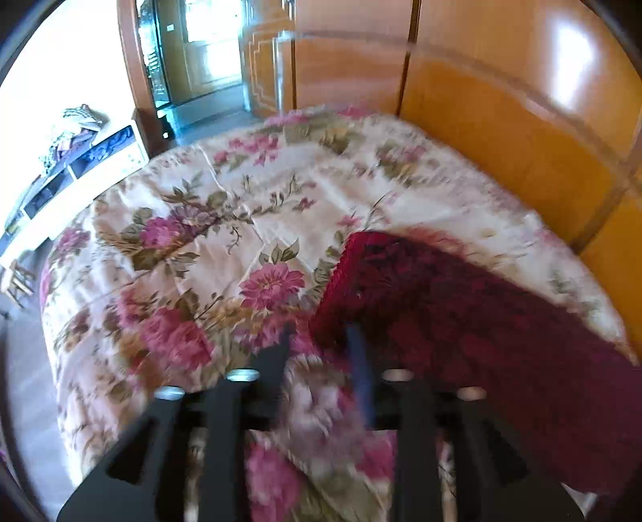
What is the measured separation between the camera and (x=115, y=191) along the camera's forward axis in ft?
0.643

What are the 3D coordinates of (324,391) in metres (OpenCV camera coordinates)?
(0.002, 0.072, 0.132)

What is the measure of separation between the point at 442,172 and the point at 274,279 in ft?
0.759

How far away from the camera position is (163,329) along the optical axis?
143 mm

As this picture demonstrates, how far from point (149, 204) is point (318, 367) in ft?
0.694

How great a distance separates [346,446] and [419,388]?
0.240 ft

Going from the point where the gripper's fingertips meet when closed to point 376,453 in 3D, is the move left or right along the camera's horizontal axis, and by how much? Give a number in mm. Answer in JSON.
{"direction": "right", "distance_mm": 32}

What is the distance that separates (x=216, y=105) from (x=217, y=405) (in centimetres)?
288.7

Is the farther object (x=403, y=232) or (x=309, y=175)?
(x=309, y=175)

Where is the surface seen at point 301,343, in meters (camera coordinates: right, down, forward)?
(-0.012, 0.047, 0.149)

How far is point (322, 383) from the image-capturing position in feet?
0.443

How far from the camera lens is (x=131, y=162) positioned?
1.259m

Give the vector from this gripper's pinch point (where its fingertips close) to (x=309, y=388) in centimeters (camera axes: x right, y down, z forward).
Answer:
(-0.7, 3.6, 0.2)

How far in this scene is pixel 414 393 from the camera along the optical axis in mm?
71

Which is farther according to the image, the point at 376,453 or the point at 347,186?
the point at 347,186

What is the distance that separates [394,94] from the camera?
1.185 ft

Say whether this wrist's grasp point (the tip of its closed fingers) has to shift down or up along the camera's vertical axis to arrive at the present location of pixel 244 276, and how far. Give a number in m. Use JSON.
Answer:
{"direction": "up", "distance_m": 0.029}

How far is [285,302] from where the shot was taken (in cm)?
16.4

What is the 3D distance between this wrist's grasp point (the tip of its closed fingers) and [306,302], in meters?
0.037

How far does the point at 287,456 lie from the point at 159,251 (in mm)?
180

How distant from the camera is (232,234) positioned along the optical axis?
0.640 ft

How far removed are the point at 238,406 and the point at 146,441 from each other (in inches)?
1.31

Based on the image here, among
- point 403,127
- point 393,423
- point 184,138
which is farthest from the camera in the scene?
point 184,138

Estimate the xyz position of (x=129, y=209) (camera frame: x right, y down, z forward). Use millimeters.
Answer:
(-192, -59, 188)

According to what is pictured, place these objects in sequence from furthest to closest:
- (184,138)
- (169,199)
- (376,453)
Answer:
(184,138) > (169,199) > (376,453)

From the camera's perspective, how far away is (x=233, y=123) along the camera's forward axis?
1979mm

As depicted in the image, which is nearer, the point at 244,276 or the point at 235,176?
the point at 244,276
